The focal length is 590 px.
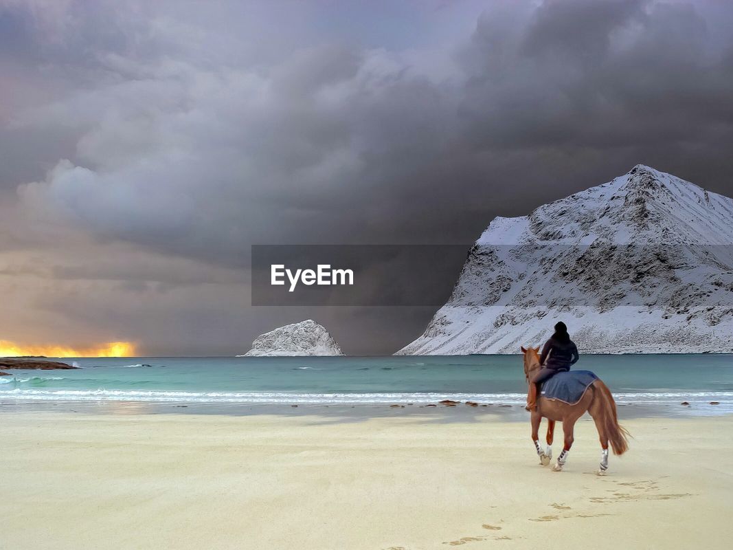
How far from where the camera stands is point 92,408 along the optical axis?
24.2 m

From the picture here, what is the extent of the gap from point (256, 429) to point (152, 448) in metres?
4.07

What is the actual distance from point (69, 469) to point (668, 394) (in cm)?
2852

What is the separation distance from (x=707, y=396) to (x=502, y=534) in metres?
27.6

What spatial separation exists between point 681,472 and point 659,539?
4.11m

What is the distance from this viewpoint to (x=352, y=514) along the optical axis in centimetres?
713

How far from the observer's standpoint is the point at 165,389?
40.8 metres

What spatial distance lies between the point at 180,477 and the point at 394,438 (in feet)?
20.0

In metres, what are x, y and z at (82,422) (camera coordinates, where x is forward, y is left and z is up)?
(18.24, 8.65, -4.51)

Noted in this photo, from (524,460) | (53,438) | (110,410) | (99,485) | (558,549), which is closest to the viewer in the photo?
(558,549)

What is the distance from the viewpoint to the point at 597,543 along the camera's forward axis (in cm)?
591

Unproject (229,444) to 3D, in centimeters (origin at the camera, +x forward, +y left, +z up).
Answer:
(1340, 310, -383)

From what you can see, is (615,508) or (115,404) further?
(115,404)

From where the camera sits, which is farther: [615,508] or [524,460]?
[524,460]

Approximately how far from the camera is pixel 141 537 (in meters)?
6.43

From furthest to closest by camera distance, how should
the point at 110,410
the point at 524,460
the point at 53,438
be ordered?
the point at 110,410, the point at 53,438, the point at 524,460

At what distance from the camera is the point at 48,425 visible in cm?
1737

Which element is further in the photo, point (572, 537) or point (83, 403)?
point (83, 403)

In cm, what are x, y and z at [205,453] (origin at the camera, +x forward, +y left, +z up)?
(1208, 326, -363)

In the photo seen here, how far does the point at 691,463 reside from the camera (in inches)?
412

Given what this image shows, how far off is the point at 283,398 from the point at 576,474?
2222 centimetres

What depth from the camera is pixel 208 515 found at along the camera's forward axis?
7217 mm

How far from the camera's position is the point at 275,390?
1516 inches
